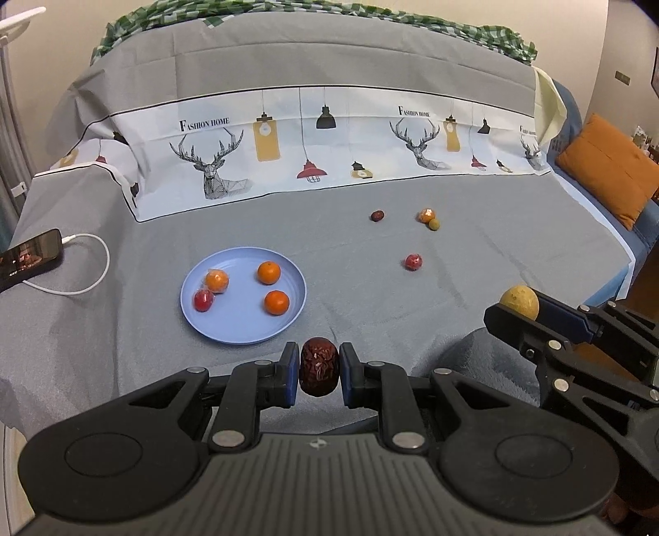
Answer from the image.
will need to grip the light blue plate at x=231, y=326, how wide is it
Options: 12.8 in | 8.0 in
8.0 in
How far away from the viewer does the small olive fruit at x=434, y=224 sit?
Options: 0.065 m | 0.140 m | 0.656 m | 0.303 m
0.656 m
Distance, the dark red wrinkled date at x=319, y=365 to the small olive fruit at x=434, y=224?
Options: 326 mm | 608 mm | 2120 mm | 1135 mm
608 mm
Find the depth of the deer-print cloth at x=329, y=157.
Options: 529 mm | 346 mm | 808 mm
808 mm
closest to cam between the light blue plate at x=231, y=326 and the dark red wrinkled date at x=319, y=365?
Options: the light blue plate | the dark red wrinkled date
the dark red wrinkled date
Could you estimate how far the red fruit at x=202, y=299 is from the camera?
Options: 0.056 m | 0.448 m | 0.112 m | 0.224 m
0.448 m
